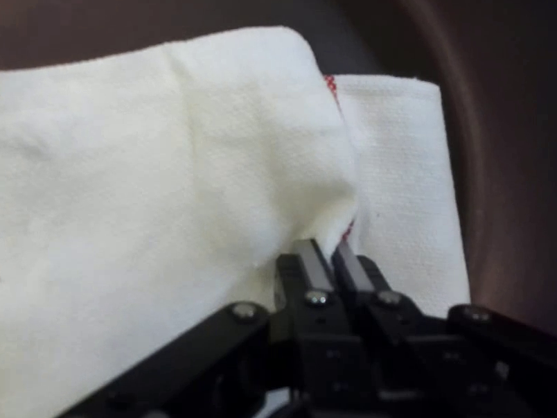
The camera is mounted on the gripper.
- measured distance the spot at pixel (494, 89) to the folded white towel at (81, 199): 15.6cm
- dist the spot at pixel (492, 389) to the spot at pixel (540, 312): 10.7cm
- the spot at pixel (340, 27)/the folded white towel at (81, 199) closer to camera: The folded white towel at (81, 199)
- the spot at pixel (494, 89) z distance from camera: 20.1cm
